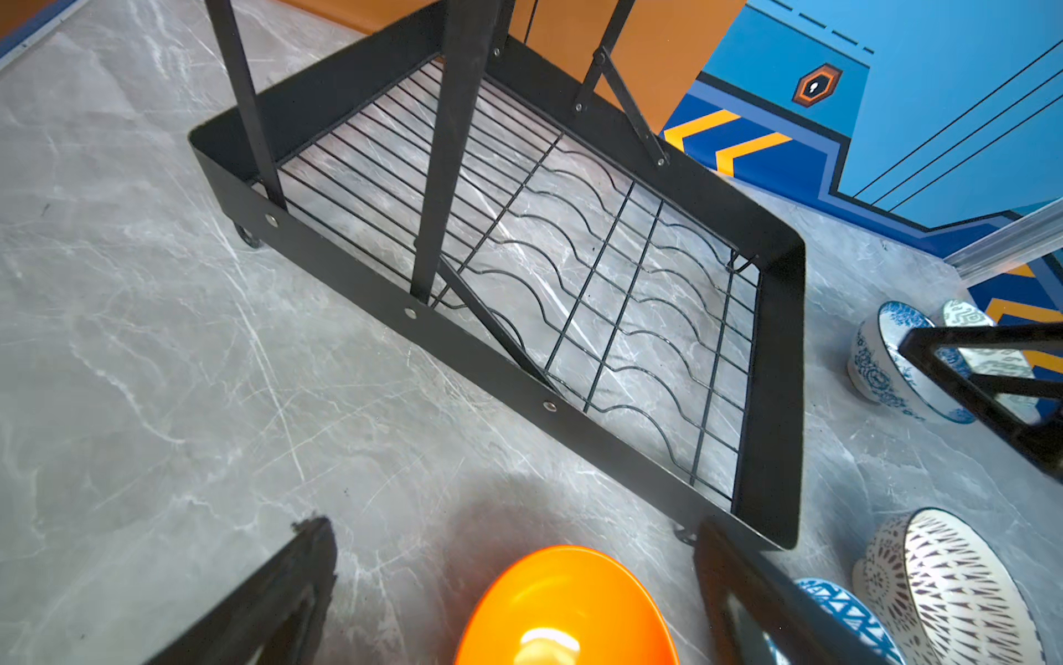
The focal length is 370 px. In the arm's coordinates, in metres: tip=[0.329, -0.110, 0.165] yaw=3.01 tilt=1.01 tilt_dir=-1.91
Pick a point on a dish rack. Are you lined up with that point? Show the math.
Dish rack: at (540, 243)
Going straight down, the gripper lands at: (433, 548)
Error right in the image ≈ 0.070 m
Error up in the image ≈ 0.224 m
Image right, in the arm's axes = (cos(yaw), sin(yaw)) = (cos(3.01), sin(3.01)) = (-0.991, 0.131)
Image up, in the arm's axes = (-sin(yaw), cos(yaw)) = (-0.131, -0.991)
Move = error right × image right + error up × image up = 0.070 × (-0.991, 0.131) + 0.224 × (-0.131, -0.991) = (-0.099, -0.213) m
New position = tip + move = (0.329, -0.110) + (-0.099, -0.213) = (0.230, -0.323) m
Length of the move = √((-0.099)² + (-0.213)²) = 0.235 m
Lined up (within 0.02 m)? 0.235 ≥ 0.02, so no
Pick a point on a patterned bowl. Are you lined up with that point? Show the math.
Patterned bowl: at (932, 578)
Going straight down, the gripper lands at: (433, 548)
Error right in the image ≈ 0.382 m
Error up in the image ≈ -0.020 m
Image right, in the arm's axes = (cos(yaw), sin(yaw)) = (cos(3.01), sin(3.01)) = (-0.991, 0.131)
Image up, in the arm's axes = (-sin(yaw), cos(yaw)) = (-0.131, -0.991)
Move = error right × image right + error up × image up = 0.382 × (-0.991, 0.131) + (-0.020) × (-0.131, -0.991) = (-0.376, 0.070) m
New position = tip + move = (0.329, -0.110) + (-0.376, 0.070) = (-0.047, -0.040) m
Length of the move = √((-0.376)² + 0.070²) = 0.382 m
Lined up (within 0.02 m)? 0.382 ≥ 0.02, so no
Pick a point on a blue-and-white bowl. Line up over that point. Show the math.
Blue-and-white bowl: at (883, 375)
Going straight down, the gripper lands at: (433, 548)
Error right in the image ≈ 0.394 m
Error up in the image ≈ 0.130 m
Image right, in the arm's axes = (cos(yaw), sin(yaw)) = (cos(3.01), sin(3.01)) = (-0.991, 0.131)
Image up, in the arm's axes = (-sin(yaw), cos(yaw)) = (-0.131, -0.991)
Move = error right × image right + error up × image up = 0.394 × (-0.991, 0.131) + 0.130 × (-0.131, -0.991) = (-0.407, -0.077) m
New position = tip + move = (0.329, -0.110) + (-0.407, -0.077) = (-0.078, -0.187) m
Length of the move = √((-0.407)² + (-0.077)²) = 0.414 m
Already lined up (within 0.02 m)? 0.414 ≥ 0.02, so no
